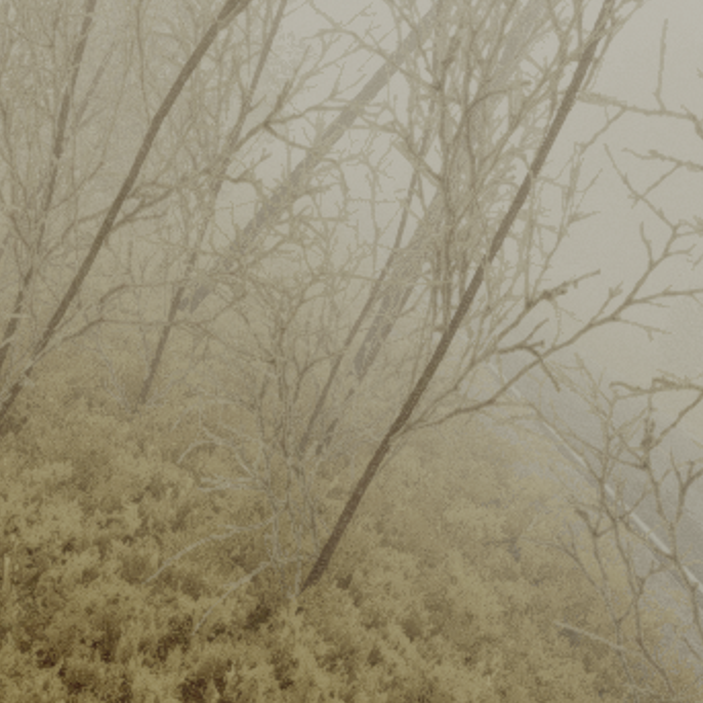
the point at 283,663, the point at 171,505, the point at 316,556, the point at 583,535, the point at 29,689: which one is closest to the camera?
the point at 29,689

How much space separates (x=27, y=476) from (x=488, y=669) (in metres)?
4.99

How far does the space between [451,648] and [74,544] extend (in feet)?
13.2

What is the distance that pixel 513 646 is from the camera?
7390 mm

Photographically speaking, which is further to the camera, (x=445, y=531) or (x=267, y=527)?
(x=445, y=531)

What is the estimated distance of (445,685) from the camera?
618cm

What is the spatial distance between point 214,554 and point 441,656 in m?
2.56

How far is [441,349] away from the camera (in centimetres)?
566

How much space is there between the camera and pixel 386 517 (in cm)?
864

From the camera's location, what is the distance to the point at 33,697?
14.4ft

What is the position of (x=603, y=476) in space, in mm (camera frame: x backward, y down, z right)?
(-6225, 1065, 2131)

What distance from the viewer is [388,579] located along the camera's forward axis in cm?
722

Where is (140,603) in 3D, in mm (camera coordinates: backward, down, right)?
(-5118, 1981, -1698)

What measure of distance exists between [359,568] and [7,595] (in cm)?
358

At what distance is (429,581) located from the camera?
773 centimetres

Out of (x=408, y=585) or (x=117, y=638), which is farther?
(x=408, y=585)

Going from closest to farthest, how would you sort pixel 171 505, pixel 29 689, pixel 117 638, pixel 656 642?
pixel 29 689 < pixel 117 638 < pixel 171 505 < pixel 656 642

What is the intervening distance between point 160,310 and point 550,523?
6.98 meters

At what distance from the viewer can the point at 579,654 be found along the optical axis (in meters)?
7.85

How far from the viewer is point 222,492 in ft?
24.3

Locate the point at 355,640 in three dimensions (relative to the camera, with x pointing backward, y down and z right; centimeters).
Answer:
(-637, 267, -2)

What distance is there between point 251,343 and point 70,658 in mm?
7023

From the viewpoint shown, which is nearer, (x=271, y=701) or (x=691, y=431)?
(x=271, y=701)
